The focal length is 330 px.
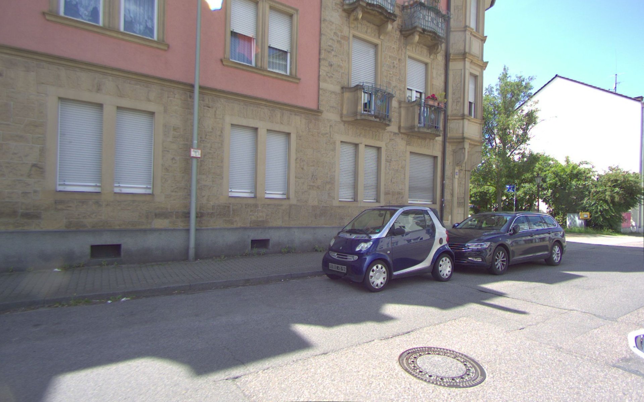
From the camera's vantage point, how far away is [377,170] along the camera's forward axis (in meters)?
11.4

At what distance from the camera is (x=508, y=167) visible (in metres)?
24.5

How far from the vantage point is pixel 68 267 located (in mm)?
6635

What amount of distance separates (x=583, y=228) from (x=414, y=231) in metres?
24.4

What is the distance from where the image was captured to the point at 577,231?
896 inches

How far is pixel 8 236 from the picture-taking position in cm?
623

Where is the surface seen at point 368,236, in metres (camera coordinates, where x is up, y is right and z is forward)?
(-0.57, 0.80, 6.04)

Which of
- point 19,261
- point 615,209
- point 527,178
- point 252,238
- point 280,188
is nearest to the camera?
point 19,261

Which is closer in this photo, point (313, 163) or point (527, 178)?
point (313, 163)

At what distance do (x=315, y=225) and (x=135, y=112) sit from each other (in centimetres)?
539

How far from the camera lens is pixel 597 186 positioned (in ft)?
77.4

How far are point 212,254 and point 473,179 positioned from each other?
22.9 m

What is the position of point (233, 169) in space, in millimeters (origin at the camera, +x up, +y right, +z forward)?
(880, -2428, 8814)

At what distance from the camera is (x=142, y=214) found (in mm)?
7497

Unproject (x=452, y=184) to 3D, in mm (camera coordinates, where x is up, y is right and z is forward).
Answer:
(751, 5227, 13469)

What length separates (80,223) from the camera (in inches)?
271

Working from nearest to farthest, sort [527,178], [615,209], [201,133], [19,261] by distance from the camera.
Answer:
[19,261] → [201,133] → [615,209] → [527,178]

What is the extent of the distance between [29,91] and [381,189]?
934cm

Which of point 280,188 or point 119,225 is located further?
point 280,188

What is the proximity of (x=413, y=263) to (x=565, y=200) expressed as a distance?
25.6m

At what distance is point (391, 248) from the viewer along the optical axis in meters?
6.14

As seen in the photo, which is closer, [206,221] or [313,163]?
[206,221]

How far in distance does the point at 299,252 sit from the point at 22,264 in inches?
236
